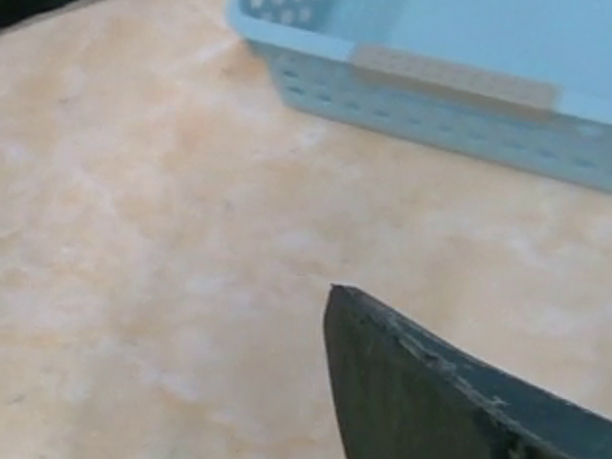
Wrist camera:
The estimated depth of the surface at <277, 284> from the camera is 0.407 m.
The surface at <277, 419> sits 0.380 m from the camera.
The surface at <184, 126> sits 0.455 m from the camera.
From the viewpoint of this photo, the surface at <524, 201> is 0.405 m away.
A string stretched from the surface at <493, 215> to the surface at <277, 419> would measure 0.135 m.
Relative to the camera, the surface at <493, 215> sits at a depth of 0.404 m.
